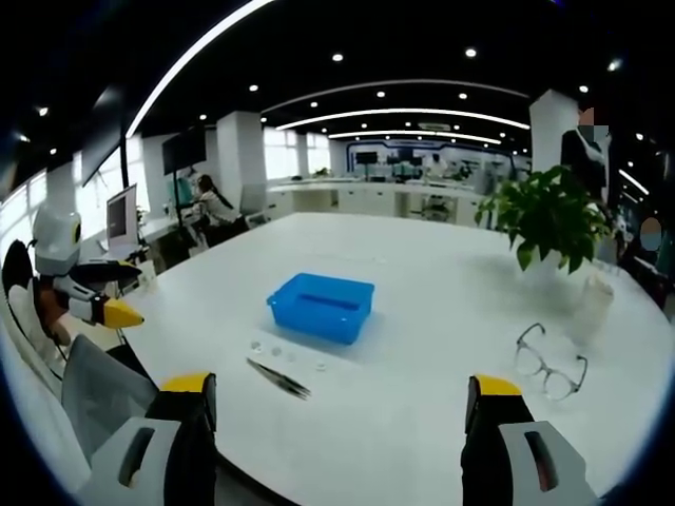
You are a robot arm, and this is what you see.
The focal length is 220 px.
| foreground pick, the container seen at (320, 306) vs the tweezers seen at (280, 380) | tweezers |
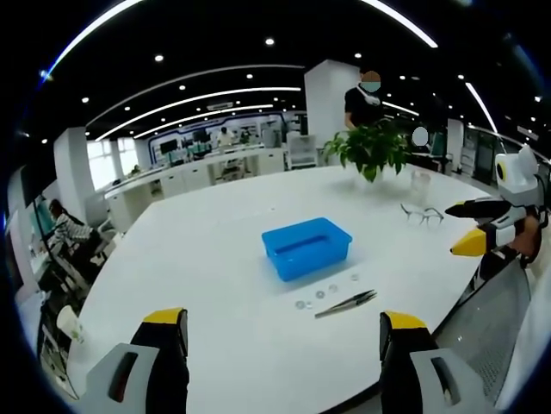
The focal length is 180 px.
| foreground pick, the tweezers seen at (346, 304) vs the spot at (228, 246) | tweezers seen at (346, 304) |
